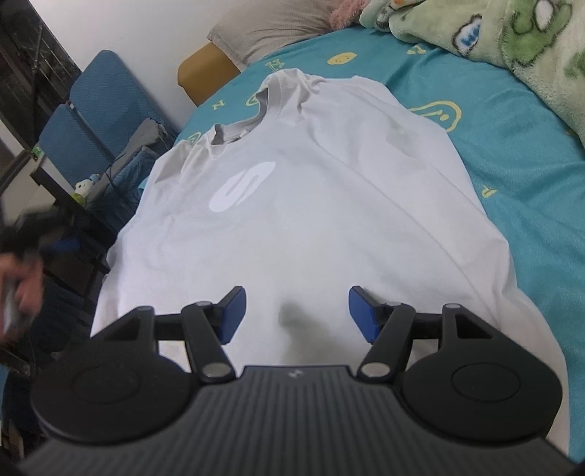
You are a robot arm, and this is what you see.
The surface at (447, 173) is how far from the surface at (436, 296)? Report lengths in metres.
~0.108 m
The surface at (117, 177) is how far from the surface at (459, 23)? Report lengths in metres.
~1.115 m
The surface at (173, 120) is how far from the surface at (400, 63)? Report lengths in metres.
~1.149 m
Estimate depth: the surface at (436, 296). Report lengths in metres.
~0.128 m
